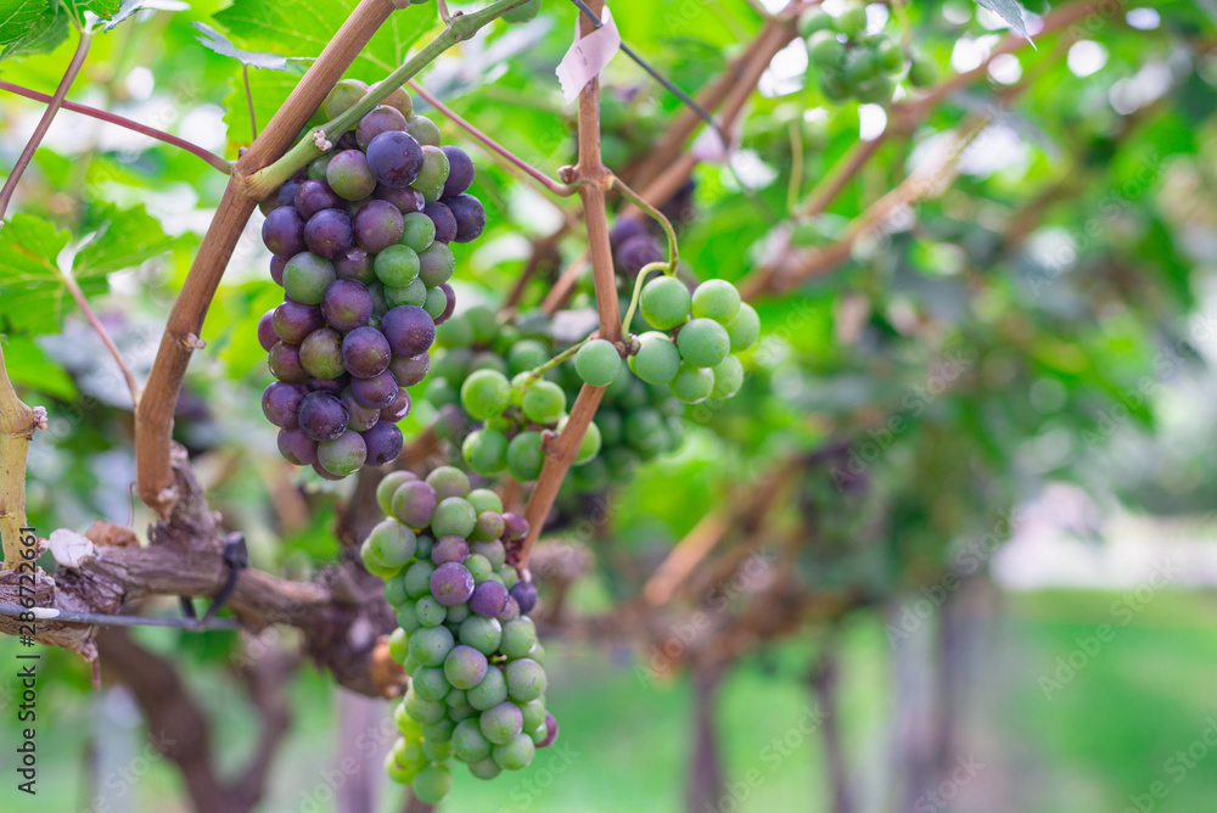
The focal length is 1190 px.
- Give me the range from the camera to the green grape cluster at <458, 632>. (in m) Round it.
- 0.50 m.
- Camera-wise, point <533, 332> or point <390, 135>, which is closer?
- Looks like point <390, 135>.
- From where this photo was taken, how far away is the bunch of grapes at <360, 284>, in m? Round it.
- Its depth is about 0.43 m.
